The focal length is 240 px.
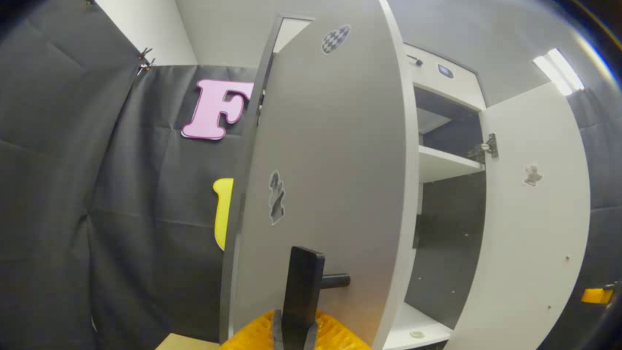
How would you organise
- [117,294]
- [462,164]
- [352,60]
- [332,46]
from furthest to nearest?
[117,294] → [462,164] → [332,46] → [352,60]

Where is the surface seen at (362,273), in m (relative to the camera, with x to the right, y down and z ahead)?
(0.032, 0.066, 0.126)

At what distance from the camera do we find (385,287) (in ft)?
0.358

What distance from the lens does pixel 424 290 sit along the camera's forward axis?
1.852ft

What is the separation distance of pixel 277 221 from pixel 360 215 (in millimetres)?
115

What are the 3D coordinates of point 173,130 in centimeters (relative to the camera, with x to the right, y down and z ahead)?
(-53.0, -21.3, 79.2)

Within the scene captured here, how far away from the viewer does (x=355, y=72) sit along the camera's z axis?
179 millimetres

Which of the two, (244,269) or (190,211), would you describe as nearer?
(244,269)

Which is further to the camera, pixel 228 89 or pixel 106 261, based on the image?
pixel 228 89

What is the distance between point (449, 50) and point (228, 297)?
0.808 m

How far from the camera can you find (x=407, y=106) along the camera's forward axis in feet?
0.427

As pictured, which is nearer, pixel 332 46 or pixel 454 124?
pixel 332 46

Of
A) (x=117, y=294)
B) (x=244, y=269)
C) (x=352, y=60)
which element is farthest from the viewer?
(x=117, y=294)

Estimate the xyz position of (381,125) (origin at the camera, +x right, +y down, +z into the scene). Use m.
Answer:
(0.046, -0.037, 0.144)

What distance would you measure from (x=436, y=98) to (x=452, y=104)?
50 millimetres

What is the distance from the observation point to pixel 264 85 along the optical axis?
1.223 feet

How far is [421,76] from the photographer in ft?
1.449

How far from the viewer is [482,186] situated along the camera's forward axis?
0.441 m

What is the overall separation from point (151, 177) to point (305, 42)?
0.747m

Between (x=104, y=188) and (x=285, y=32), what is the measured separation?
83.8 centimetres

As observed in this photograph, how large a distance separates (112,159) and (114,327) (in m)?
0.806

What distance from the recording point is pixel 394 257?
11.1cm

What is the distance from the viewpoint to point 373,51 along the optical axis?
16.2 cm
